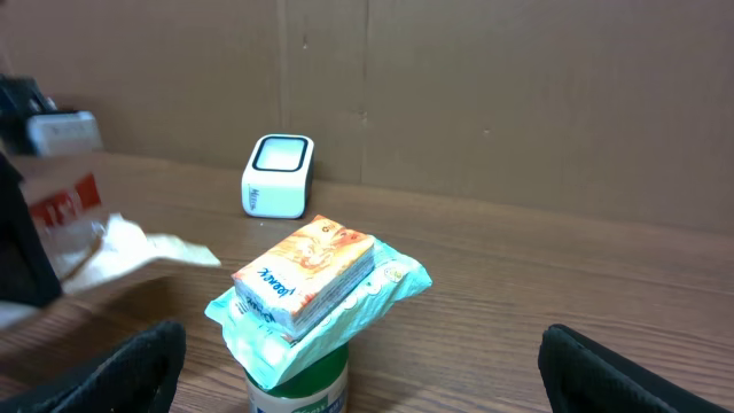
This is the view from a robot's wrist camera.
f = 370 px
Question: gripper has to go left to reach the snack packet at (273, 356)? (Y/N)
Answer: Y

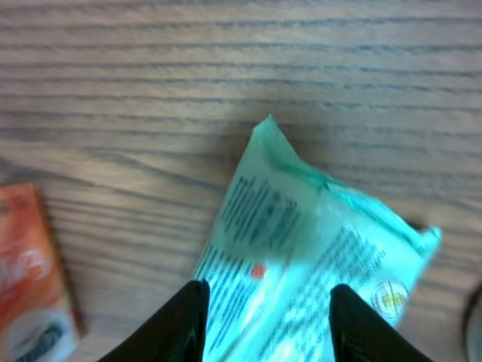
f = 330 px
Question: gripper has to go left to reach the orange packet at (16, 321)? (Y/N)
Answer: Y

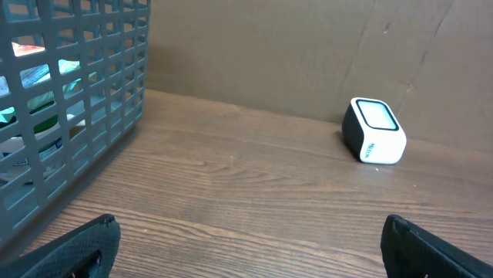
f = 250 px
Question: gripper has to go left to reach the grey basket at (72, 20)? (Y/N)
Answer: Y

